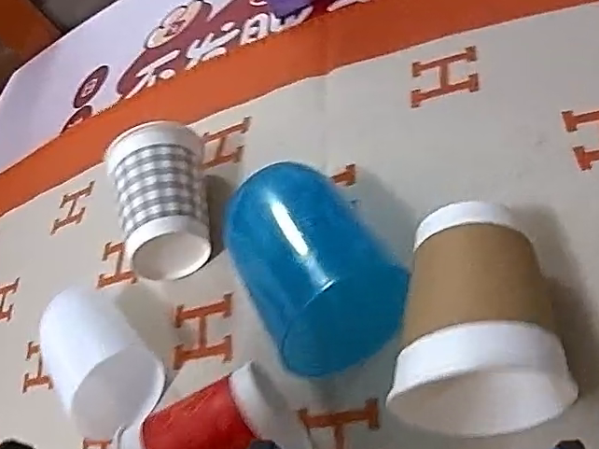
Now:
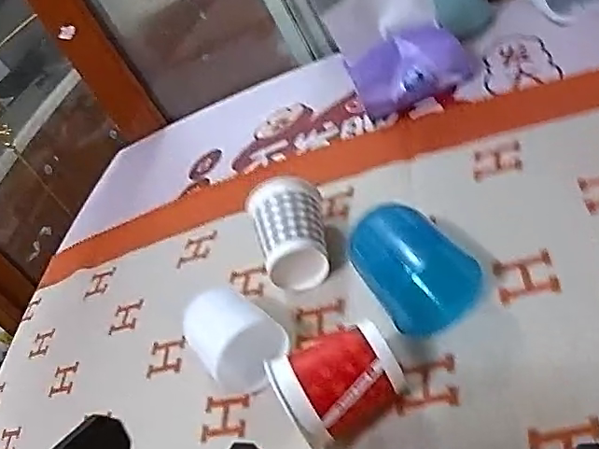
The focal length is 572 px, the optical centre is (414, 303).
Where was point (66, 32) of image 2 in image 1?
out of view
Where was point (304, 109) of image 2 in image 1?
[202, 6]
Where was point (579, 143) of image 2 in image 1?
[563, 52]
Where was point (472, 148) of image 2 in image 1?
[409, 57]
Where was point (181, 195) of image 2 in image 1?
[63, 130]
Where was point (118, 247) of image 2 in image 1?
out of view
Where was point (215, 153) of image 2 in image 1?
[102, 71]
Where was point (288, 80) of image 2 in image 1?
out of view
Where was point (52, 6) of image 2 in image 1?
out of view
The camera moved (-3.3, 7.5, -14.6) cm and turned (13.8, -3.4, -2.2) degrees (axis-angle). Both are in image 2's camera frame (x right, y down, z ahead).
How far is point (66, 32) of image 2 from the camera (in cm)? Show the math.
In image 1: out of view, so can't triangulate
Estimated depth ≈ 76.6 cm
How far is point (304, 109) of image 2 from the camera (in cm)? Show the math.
In image 1: (202, 6)
Lens distortion: too large to triangulate
Estimated depth ≈ 74.1 cm
